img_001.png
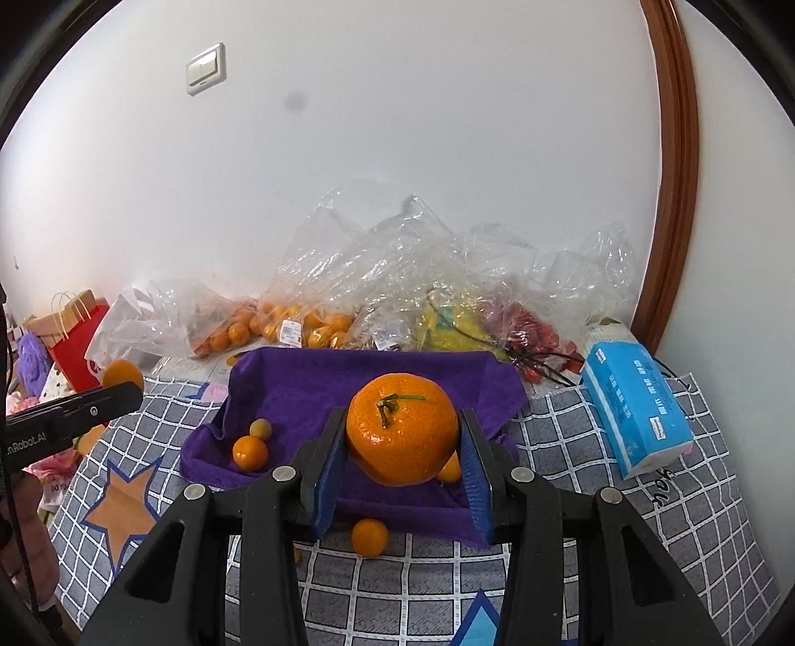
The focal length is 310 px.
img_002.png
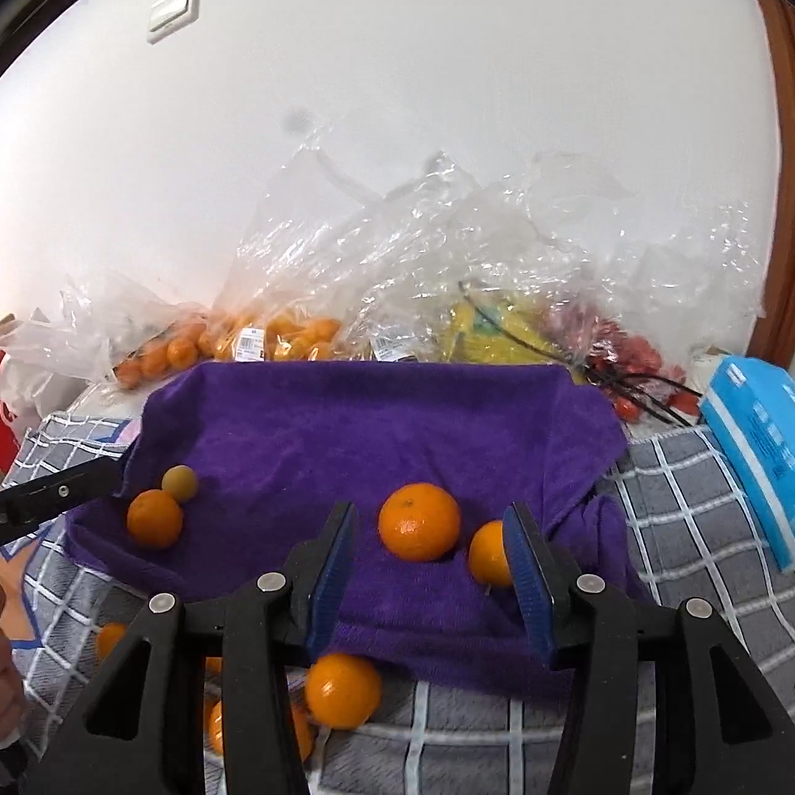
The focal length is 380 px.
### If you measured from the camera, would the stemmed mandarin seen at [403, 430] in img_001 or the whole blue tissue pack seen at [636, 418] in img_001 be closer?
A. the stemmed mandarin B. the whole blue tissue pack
A

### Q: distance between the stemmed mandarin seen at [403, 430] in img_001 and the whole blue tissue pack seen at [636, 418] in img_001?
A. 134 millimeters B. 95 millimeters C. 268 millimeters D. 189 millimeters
C

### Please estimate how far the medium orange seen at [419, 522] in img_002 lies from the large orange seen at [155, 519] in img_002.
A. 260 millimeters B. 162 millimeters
B

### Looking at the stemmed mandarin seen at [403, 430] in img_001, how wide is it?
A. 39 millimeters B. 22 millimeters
A

